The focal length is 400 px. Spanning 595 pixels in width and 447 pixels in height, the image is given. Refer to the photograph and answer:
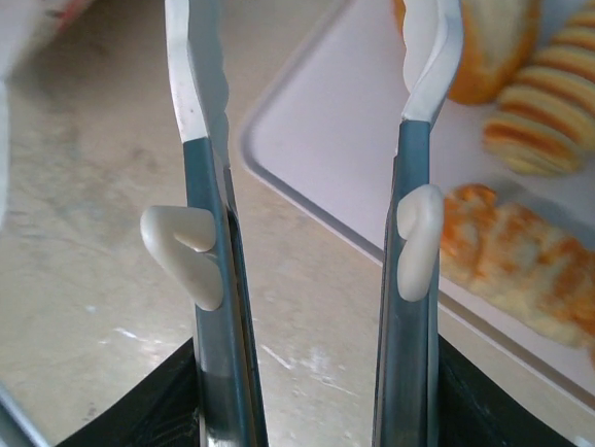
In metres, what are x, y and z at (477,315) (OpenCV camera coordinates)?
(0.116, 0.059, 0.258)

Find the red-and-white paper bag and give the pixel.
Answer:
(31, 9)

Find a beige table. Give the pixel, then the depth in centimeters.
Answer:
[93,277], 33.1 centimeters

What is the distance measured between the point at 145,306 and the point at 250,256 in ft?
0.300

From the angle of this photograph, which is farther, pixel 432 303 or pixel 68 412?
pixel 68 412

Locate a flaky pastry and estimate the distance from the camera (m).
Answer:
[524, 267], 0.216 m

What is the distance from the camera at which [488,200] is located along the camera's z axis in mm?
233

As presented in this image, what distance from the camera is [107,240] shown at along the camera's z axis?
0.336 metres

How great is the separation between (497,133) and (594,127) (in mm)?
53

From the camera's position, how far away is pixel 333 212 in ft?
0.964

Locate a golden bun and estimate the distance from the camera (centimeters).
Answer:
[494, 31], 24.7 centimeters

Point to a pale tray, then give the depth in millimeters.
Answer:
[329, 122], 309 millimeters

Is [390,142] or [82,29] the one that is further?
[82,29]

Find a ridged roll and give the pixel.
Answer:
(556,102)

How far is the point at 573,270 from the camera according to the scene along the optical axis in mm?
210

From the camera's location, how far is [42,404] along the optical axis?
318mm

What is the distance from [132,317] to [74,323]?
0.052 meters

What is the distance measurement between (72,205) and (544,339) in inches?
14.70

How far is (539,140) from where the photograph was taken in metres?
0.238

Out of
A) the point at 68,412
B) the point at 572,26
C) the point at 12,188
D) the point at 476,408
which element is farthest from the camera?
the point at 12,188

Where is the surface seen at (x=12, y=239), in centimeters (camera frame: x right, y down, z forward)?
(-25.0, 1.4, 35.8)

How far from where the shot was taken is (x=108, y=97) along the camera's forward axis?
368 mm

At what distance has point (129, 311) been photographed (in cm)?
31.7
